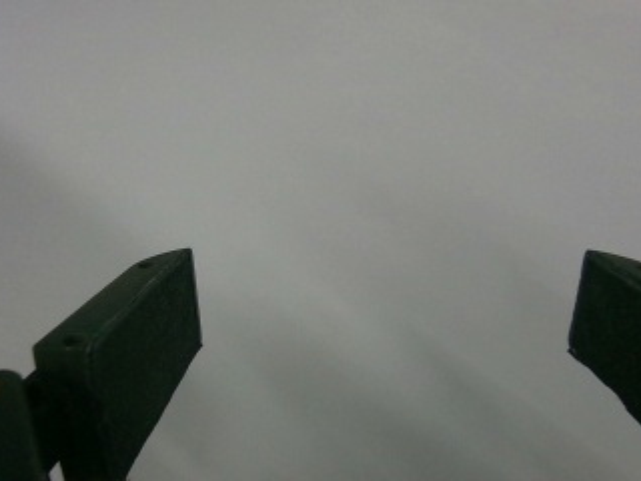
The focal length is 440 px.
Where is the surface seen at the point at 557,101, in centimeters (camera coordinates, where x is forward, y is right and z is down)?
(20.4, 11.5, -6.8)

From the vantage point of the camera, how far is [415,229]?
156 millimetres

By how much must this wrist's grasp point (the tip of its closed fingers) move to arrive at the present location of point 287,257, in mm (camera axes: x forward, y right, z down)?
(36, -26, -1)

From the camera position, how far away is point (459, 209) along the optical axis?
6.40 inches

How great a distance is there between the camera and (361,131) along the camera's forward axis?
0.18 meters

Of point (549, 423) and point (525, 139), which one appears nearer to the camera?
point (549, 423)

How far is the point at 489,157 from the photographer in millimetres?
179

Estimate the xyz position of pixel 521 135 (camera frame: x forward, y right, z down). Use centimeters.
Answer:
(18.8, 9.0, -4.7)

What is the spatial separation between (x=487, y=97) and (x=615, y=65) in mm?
90

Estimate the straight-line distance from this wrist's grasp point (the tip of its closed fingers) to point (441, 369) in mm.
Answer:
41

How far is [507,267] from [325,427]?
82mm

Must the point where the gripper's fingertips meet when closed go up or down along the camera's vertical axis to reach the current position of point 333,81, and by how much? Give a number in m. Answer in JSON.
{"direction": "up", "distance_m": 0.080}

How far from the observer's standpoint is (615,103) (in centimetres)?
20.7

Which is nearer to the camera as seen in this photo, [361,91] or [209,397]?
[209,397]

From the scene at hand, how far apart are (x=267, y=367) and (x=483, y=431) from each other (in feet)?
0.21

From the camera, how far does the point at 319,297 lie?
141 mm

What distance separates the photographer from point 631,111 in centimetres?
20.4

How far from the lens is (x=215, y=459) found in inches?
4.57

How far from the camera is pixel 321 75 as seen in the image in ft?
0.67

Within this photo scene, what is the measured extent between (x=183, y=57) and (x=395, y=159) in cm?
11.2

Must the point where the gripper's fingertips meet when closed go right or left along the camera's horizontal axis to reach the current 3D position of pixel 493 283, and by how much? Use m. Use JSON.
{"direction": "right", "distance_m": 0.044}

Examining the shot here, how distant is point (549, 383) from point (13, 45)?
0.26 metres

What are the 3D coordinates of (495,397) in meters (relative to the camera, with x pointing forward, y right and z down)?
(0.123, 0.051, 0.046)

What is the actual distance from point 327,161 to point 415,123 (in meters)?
0.05
